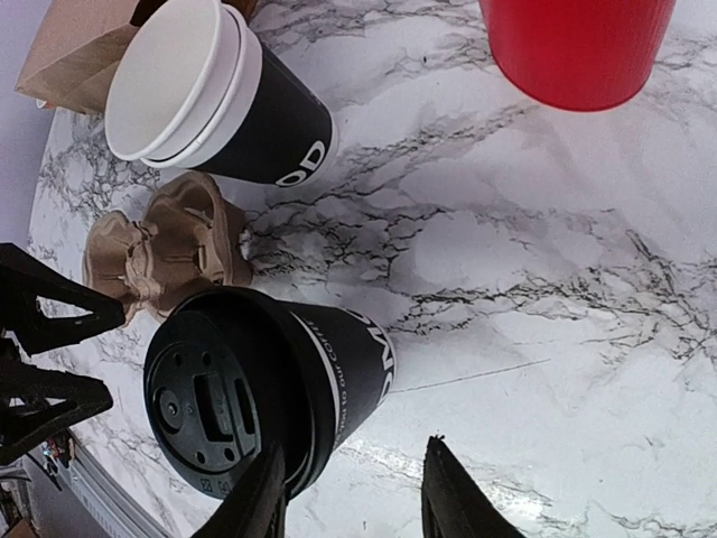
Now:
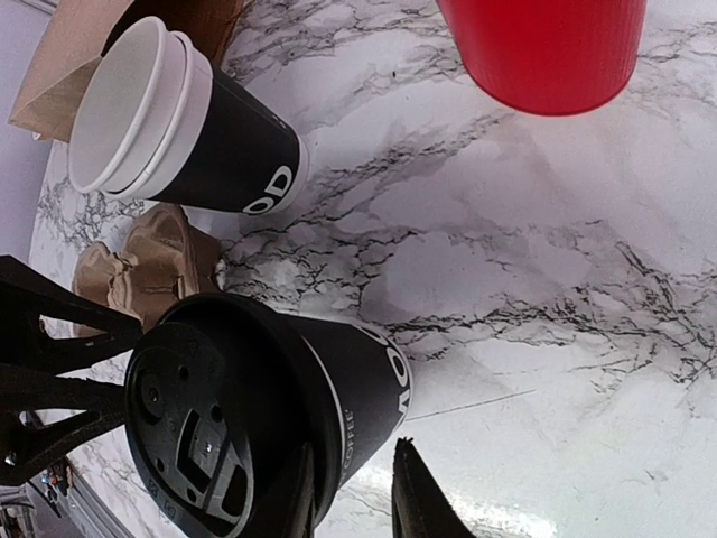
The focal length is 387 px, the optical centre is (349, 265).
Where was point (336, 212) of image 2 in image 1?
[366, 187]
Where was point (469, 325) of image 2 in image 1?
[492, 298]
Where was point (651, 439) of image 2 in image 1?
[651, 409]
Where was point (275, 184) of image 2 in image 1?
[309, 158]
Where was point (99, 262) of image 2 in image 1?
[114, 231]
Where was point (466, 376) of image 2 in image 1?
[488, 345]
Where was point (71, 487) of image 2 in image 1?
[73, 459]
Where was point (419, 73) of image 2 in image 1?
[449, 60]
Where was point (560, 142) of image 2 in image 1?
[580, 136]
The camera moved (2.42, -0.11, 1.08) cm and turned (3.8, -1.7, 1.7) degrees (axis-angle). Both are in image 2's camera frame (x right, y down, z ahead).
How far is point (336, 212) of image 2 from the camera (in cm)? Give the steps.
Match in image 1: (366, 187)
Lens distortion: small
Without the rotation = (366, 187) rotated by (-3.8, 1.7, -1.7) degrees = (375, 213)
Disparity in x = 375 − 336 = 39 px
Pixels from centre = 375 − 349 = 26 px
Depth = (focal length × move right − pixels from centre × move ahead) ÷ disparity = (387 × 2.42 − 26 × 1.08) ÷ 39 = (936.54 − 28.08) ÷ 39 = 908.46 ÷ 39 = 23.3 cm
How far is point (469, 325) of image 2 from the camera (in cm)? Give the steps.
Match in image 1: (492, 298)
Lens distortion: too large to triangulate
Estimated depth ≈ 18.3 cm
